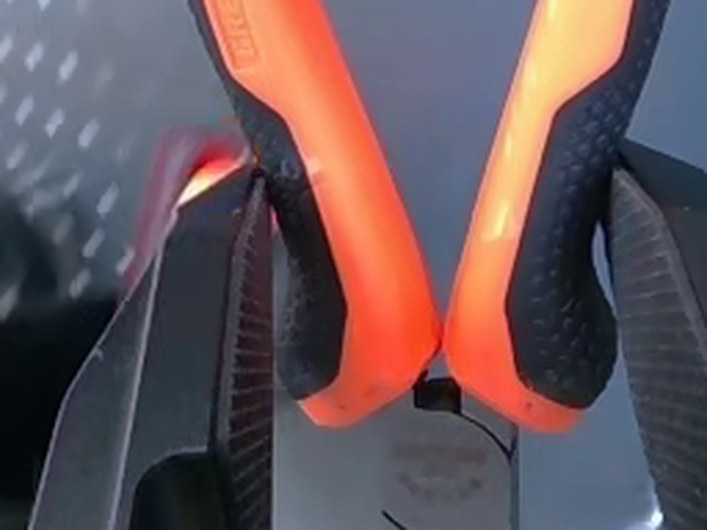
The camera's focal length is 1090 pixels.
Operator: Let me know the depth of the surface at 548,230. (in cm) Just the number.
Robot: 10.7
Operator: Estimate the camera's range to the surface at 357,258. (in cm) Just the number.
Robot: 10.9
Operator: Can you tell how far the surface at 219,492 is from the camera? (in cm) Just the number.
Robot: 8.2
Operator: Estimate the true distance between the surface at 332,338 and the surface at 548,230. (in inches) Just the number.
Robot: 1.0
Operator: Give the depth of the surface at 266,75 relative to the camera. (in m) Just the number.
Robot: 0.107
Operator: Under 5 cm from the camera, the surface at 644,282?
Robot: no
